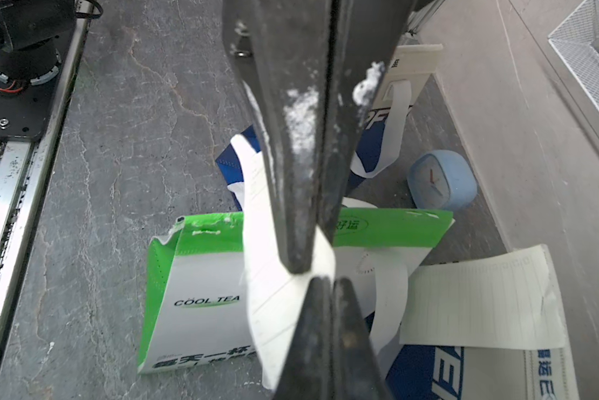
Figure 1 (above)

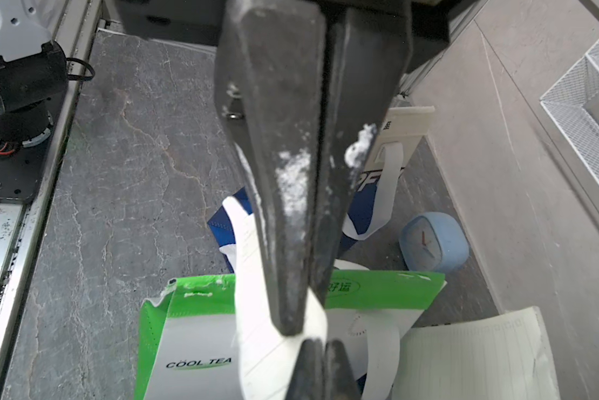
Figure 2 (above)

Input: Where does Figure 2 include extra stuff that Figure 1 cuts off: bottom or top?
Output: top
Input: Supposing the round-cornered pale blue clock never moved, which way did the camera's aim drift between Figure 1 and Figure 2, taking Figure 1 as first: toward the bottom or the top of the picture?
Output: the top
